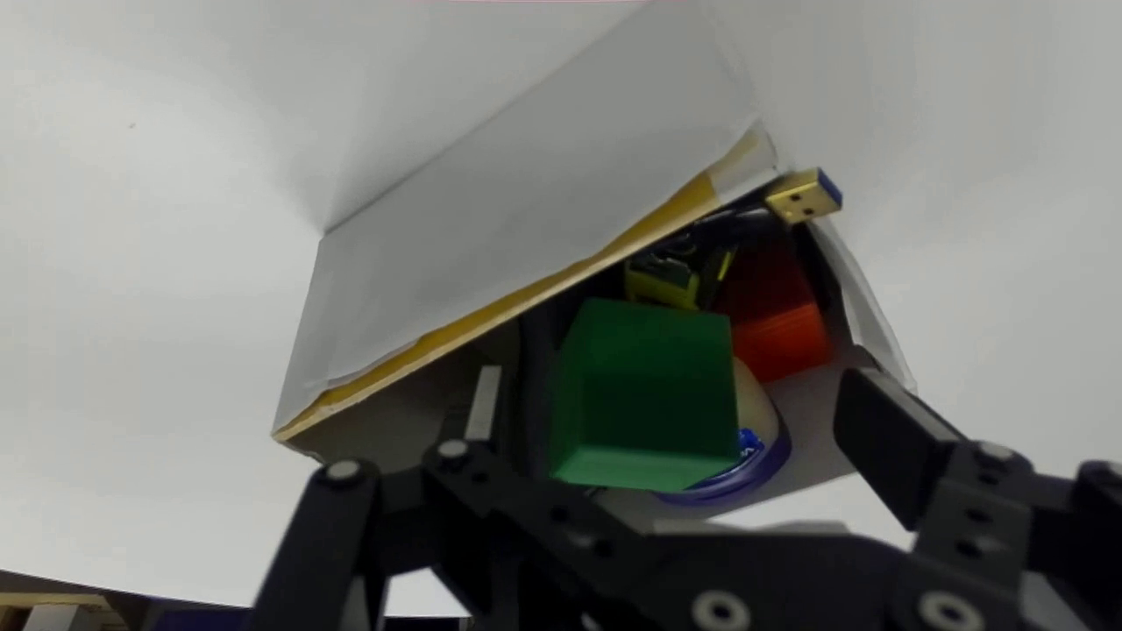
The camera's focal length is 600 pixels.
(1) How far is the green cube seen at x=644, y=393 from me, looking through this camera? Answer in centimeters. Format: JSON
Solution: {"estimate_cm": 18.0}
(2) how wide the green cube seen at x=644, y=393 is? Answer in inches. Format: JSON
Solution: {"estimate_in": 2.2}
